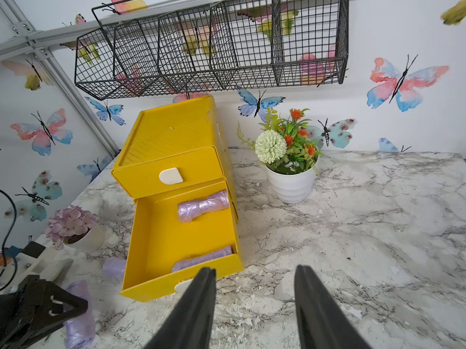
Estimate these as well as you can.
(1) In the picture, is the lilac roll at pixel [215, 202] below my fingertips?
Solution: no
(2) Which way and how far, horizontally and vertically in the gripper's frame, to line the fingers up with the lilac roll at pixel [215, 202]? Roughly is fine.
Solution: 0.07 meters left / 0.17 meters down
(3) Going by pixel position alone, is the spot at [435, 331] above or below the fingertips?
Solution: below
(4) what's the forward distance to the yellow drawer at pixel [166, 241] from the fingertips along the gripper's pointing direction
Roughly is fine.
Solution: approximately 0.24 meters
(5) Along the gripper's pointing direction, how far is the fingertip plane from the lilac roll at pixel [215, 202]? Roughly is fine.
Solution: approximately 0.28 meters
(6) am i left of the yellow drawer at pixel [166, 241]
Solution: no
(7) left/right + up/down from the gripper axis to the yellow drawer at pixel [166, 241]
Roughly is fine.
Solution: 0.17 meters left / 0.23 meters down
